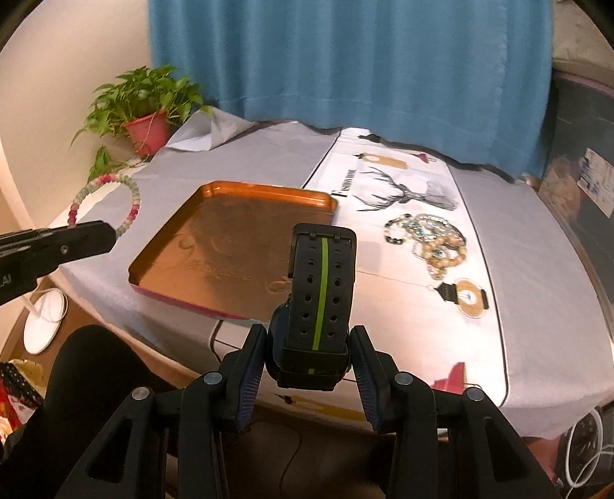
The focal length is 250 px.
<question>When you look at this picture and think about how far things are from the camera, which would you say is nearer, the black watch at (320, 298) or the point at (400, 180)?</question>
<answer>black watch at (320, 298)</answer>
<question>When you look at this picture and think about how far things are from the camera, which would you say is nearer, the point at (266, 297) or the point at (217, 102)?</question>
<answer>point at (266, 297)</answer>
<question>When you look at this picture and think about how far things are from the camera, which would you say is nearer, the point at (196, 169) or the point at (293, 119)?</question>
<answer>point at (196, 169)</answer>
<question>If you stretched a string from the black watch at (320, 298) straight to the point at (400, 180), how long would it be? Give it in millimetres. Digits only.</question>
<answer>480</answer>
